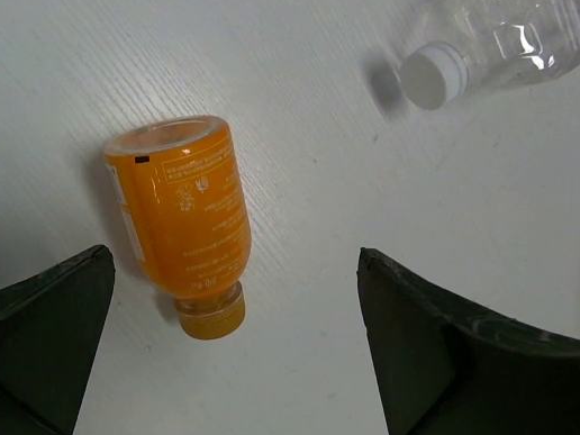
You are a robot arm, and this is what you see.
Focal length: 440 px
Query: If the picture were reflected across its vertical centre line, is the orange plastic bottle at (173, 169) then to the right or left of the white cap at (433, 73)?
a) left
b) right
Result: b)
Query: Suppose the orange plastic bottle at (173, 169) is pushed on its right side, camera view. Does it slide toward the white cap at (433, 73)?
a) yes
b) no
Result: b)
